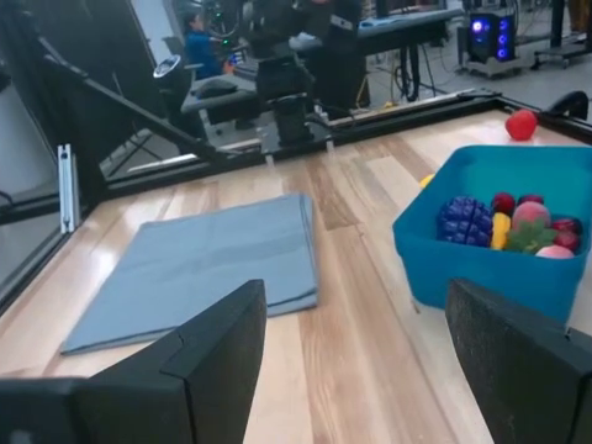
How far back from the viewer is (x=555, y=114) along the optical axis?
1.834 feet

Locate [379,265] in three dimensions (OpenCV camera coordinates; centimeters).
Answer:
(7.9, 4.1, 37.2)

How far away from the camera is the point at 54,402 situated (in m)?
0.036

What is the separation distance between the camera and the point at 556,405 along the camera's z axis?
0.203ft

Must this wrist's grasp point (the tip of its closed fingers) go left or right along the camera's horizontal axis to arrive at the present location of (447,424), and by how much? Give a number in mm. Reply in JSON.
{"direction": "right", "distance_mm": 71}

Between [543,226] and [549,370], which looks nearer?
[549,370]

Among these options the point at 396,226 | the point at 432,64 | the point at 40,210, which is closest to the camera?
the point at 396,226

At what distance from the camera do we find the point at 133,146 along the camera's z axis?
2.392 feet

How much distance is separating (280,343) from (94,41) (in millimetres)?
3914

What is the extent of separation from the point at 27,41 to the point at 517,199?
2.259 ft

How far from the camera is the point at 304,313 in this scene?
33.6cm

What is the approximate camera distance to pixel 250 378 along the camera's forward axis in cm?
9.0

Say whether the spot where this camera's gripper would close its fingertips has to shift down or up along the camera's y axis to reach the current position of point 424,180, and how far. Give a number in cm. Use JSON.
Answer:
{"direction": "up", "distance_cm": 7.0}

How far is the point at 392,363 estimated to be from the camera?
0.890 feet

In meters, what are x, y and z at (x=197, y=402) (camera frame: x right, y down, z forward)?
(-0.015, 0.028, 0.063)

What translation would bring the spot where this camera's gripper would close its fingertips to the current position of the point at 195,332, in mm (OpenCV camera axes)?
(-35, 1, -34)

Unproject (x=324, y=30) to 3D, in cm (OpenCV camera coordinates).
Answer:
(3.5, -23.0, 47.7)

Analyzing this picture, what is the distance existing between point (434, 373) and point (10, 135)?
13.241 feet

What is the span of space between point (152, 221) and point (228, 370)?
0.538 m

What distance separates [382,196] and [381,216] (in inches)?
2.01

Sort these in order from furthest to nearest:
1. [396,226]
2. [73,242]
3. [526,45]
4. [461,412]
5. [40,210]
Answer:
[526,45] > [40,210] > [73,242] > [396,226] > [461,412]

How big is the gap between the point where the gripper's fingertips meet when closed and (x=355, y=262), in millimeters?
280

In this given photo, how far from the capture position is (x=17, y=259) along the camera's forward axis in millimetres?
569

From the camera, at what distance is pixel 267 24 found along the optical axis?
52.0 centimetres

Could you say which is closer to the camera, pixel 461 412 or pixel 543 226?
pixel 461 412

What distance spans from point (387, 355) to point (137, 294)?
26.7 centimetres

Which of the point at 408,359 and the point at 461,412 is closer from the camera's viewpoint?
the point at 461,412
